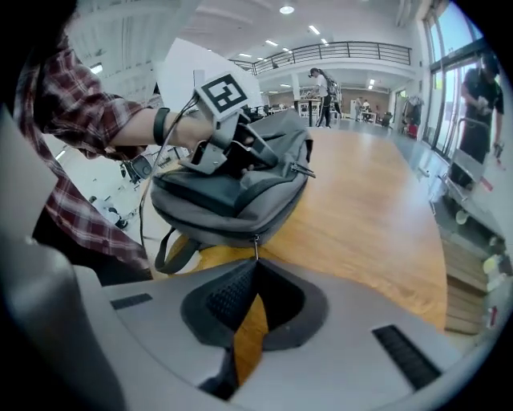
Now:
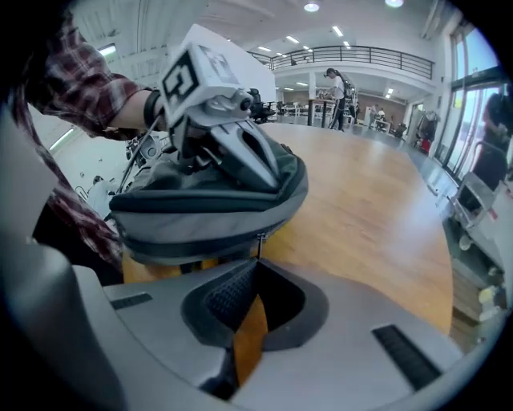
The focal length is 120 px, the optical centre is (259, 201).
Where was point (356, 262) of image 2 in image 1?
[348, 225]
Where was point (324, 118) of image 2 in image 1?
[310, 116]
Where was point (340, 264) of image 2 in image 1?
[335, 228]
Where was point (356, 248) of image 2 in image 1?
[346, 216]
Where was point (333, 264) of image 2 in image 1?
[330, 228]
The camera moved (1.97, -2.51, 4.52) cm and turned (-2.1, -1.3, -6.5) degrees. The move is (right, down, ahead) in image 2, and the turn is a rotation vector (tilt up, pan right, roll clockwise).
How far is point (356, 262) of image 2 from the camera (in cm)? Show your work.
Match in image 1: (348, 225)
Lens distortion: too large to triangulate
Estimated depth ≈ 11.2 cm
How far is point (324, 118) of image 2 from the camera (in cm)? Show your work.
Match in image 1: (310, 116)
Lens distortion: too large to triangulate
Estimated depth ≈ 240.1 cm
